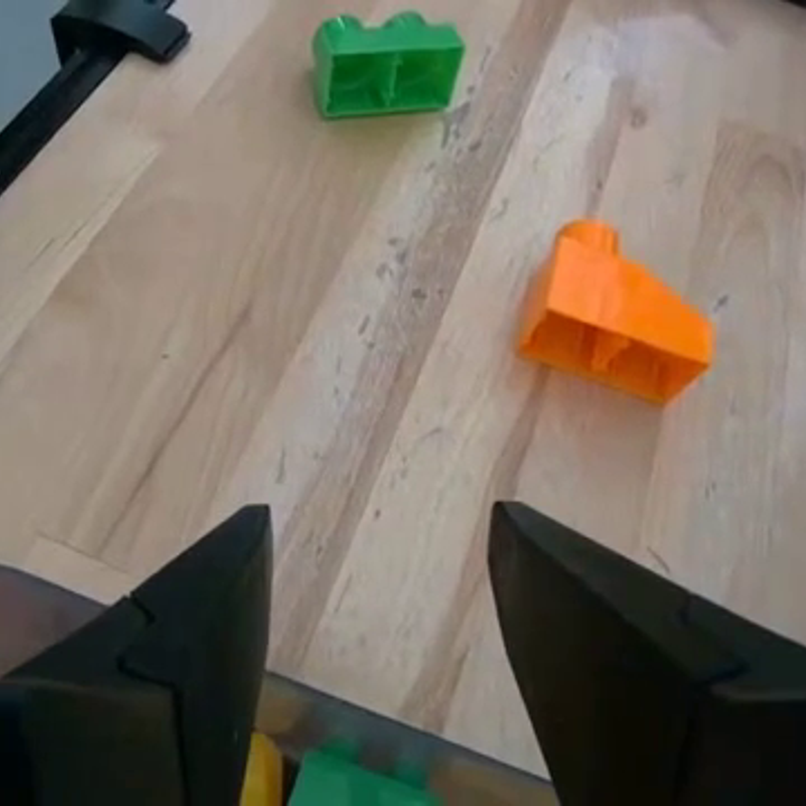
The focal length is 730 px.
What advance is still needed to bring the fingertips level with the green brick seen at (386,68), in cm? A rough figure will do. 26 cm
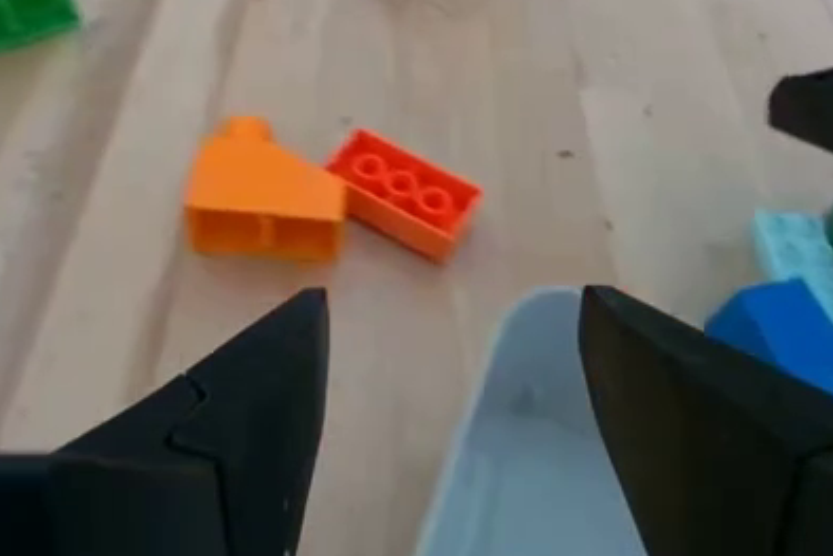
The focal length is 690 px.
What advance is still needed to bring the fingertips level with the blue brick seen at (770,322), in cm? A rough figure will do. 13 cm
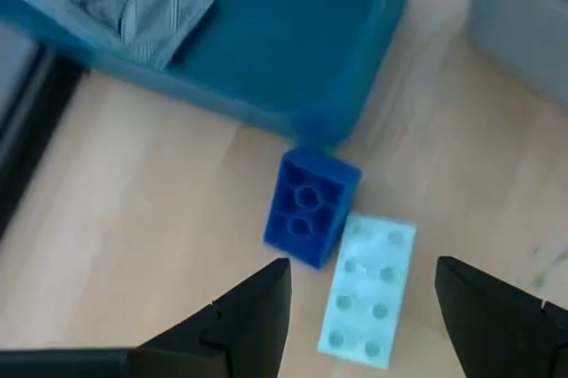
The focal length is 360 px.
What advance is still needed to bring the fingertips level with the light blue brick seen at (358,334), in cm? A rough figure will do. 3 cm
